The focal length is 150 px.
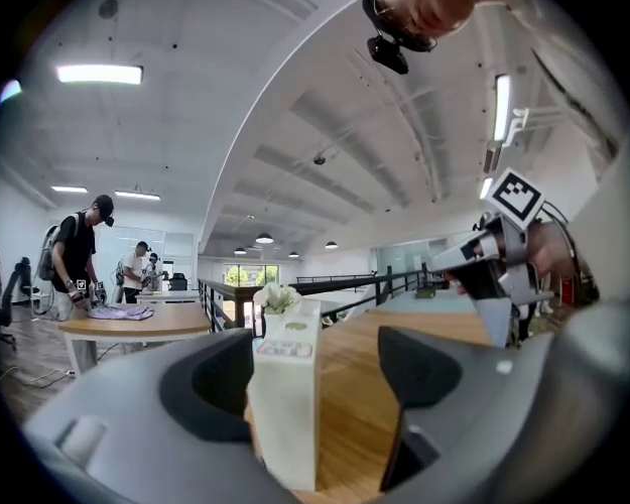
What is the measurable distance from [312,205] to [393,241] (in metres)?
3.321

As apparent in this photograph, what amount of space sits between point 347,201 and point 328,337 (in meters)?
4.846

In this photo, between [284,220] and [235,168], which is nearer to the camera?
[235,168]

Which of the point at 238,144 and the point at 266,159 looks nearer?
the point at 238,144

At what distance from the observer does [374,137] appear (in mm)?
2454

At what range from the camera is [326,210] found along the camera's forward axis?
5926mm

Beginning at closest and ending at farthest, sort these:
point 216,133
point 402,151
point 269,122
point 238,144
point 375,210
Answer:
1. point 269,122
2. point 238,144
3. point 216,133
4. point 402,151
5. point 375,210

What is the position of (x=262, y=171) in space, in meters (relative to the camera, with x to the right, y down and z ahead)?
(-1.305, -2.001, 3.431)

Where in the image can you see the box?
(285,399)

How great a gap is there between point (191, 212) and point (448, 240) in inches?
346.21

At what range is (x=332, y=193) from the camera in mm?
4364

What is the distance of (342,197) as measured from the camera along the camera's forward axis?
184.94 inches

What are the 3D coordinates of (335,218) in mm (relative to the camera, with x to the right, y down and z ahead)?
(837, -1407, 6196)

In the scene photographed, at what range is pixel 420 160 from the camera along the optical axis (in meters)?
2.628

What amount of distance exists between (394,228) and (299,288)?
18.390 ft

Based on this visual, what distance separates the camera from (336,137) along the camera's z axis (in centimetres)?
246.3

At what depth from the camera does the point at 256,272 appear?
5931 mm

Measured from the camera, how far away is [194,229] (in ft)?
12.526
